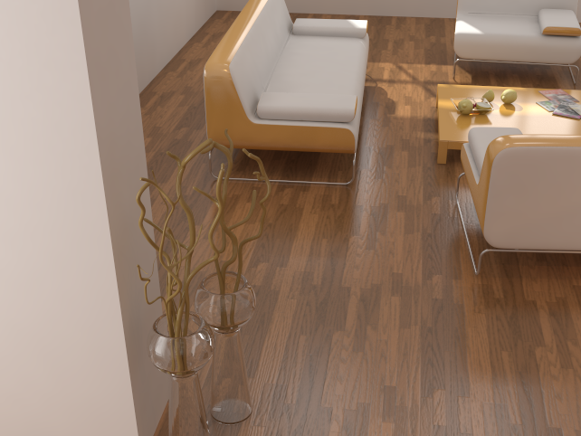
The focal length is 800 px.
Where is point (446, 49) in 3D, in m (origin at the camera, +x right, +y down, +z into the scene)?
(1.31, -1.41, 6.76)

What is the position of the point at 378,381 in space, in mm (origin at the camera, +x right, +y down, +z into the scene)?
(330, 611, 2977)

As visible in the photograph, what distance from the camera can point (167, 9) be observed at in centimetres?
638

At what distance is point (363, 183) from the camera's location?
4485mm

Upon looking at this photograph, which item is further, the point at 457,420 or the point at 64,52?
the point at 457,420

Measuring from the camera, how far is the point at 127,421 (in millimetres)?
2544

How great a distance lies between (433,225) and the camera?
4.04 metres

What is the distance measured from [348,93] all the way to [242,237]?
50.3 inches

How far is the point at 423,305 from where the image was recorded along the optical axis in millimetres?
3417

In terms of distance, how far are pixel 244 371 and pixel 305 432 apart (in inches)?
11.8

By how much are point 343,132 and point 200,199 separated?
0.85 m

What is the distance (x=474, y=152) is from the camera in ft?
12.7

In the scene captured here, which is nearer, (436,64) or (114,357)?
(114,357)

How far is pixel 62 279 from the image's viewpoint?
7.59 feet

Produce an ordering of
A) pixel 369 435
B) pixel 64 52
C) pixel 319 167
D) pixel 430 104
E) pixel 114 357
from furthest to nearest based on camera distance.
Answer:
pixel 430 104
pixel 319 167
pixel 369 435
pixel 114 357
pixel 64 52

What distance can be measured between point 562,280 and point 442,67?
10.2ft

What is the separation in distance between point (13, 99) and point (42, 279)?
55 cm

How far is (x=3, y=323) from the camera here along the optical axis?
2426mm

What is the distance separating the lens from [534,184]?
3.34m

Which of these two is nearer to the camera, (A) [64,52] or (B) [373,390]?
(A) [64,52]

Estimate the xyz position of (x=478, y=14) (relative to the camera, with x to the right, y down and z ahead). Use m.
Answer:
(1.47, -1.60, 6.33)

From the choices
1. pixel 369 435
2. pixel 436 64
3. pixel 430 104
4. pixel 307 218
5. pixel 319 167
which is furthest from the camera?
pixel 436 64

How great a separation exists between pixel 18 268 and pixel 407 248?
2034mm
